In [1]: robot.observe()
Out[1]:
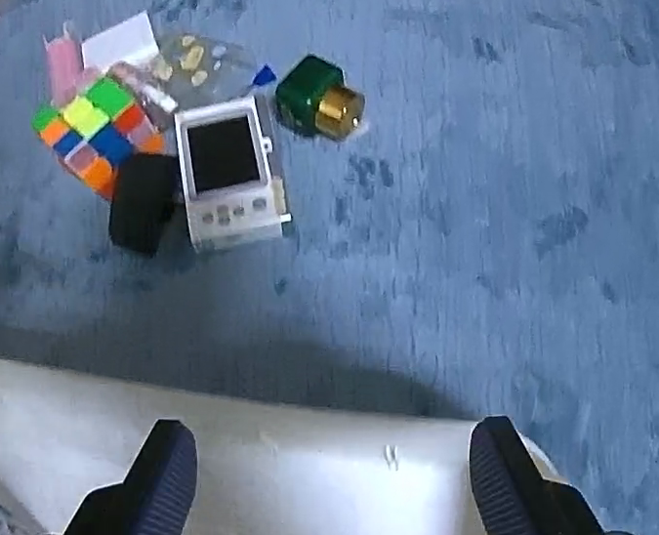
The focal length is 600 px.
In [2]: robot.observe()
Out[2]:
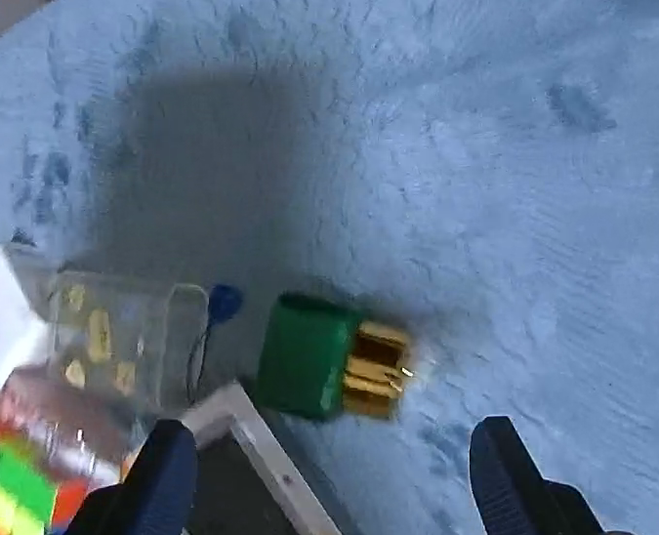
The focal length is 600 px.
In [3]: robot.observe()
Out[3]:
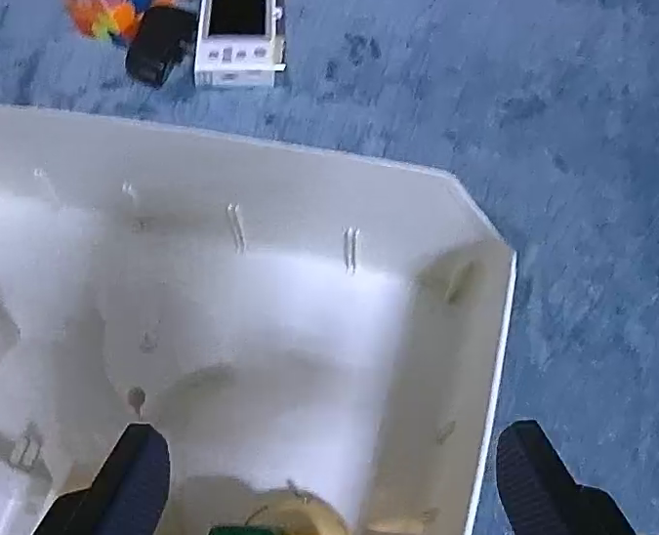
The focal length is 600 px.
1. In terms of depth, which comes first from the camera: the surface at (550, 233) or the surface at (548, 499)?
surface at (548, 499)
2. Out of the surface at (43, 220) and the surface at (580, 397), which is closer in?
surface at (580, 397)
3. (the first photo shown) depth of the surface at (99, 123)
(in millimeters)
317
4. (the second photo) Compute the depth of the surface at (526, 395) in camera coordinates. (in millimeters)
182
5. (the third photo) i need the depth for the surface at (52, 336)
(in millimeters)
291
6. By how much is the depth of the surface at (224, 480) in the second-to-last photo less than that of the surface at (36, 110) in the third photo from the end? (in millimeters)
211
